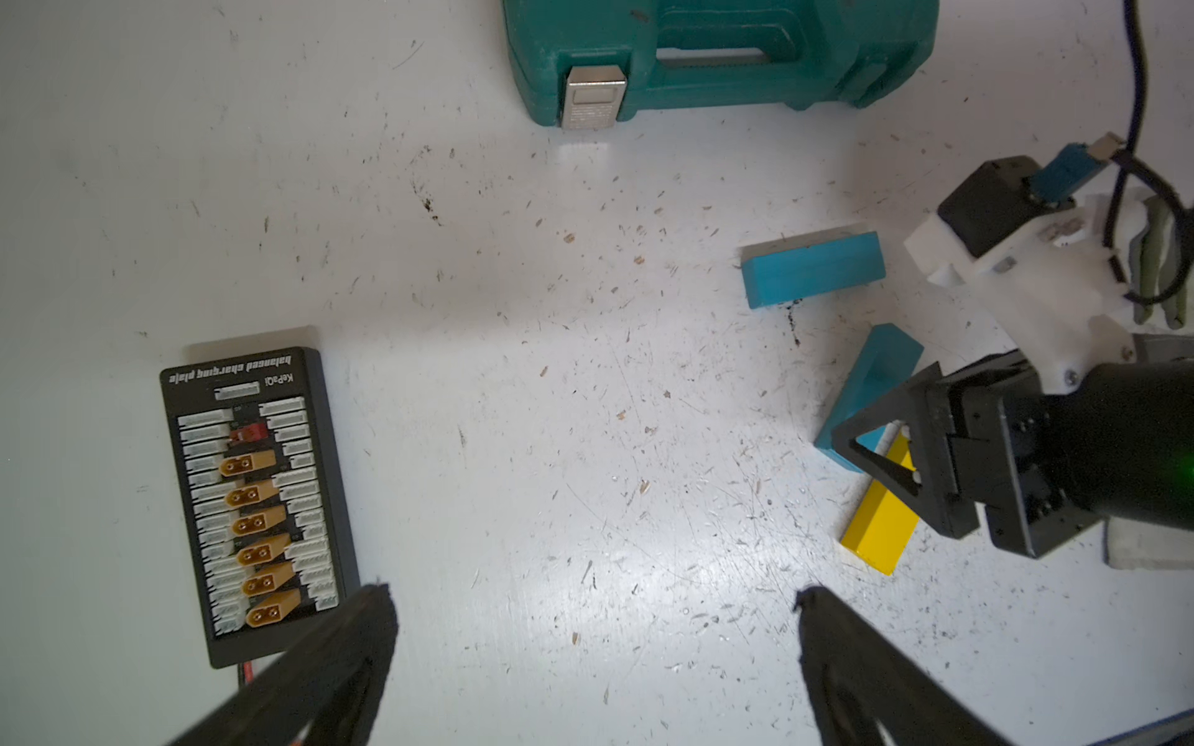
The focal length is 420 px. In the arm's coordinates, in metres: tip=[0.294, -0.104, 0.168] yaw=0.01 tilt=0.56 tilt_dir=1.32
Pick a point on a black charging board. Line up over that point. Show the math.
Black charging board: pixel (246, 408)
Spot straight below the gripper: (553, 478)
Error right in the picture ≈ -0.160 m
Error up in the picture ≈ 0.042 m
Picture right, in the arm's axes = (cos(yaw), sin(yaw)) = (cos(0.01), sin(0.01)) = (1.000, 0.010)
Picture up, in the arm's axes = (-sin(yaw), cos(yaw)) = (-0.010, 1.000)
Move = error right * picture right + error up * picture up = -0.160 * (1.000, 0.010) + 0.042 * (-0.010, 1.000) = (-0.160, 0.040) m
Goal = tip + move = (0.294, -0.104) + (-0.160, 0.040) = (0.134, -0.064) m
Length of the move = sqrt((-0.160)^2 + 0.040^2) = 0.165 m
Lined up before the move (within 0.02 m)? 0.165 >= 0.02, so no
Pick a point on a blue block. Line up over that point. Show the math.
Blue block: pixel (798, 273)
Spot straight below the gripper: (553, 478)
Error right in the picture ≈ 0.152 m
Error up in the picture ≈ 0.119 m
Picture right, in the arm's axes = (cos(yaw), sin(yaw)) = (cos(0.01), sin(0.01)) = (1.000, 0.010)
Picture up, in the arm's axes = (-sin(yaw), cos(yaw)) = (-0.010, 1.000)
Move = error right * picture right + error up * picture up = 0.152 * (1.000, 0.010) + 0.119 * (-0.010, 1.000) = (0.151, 0.121) m
Goal = tip + move = (0.294, -0.104) + (0.151, 0.121) = (0.445, 0.017) m
Length of the move = sqrt(0.151^2 + 0.121^2) = 0.193 m
Lined up before the move (within 0.02 m)? 0.193 >= 0.02, so no
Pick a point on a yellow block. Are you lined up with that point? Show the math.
Yellow block: pixel (880, 529)
Spot straight below the gripper: (553, 478)
Error right in the picture ≈ 0.210 m
Error up in the picture ≈ -0.034 m
Picture right, in the arm's axes = (cos(yaw), sin(yaw)) = (cos(0.01), sin(0.01)) = (1.000, 0.010)
Picture up, in the arm's axes = (-sin(yaw), cos(yaw)) = (-0.010, 1.000)
Move = error right * picture right + error up * picture up = 0.210 * (1.000, 0.010) + (-0.034) * (-0.010, 1.000) = (0.210, -0.032) m
Goal = tip + move = (0.294, -0.104) + (0.210, -0.032) = (0.504, -0.136) m
Length of the move = sqrt(0.210^2 + (-0.032)^2) = 0.212 m
Lined up (within 0.02 m)? 0.212 >= 0.02, so no
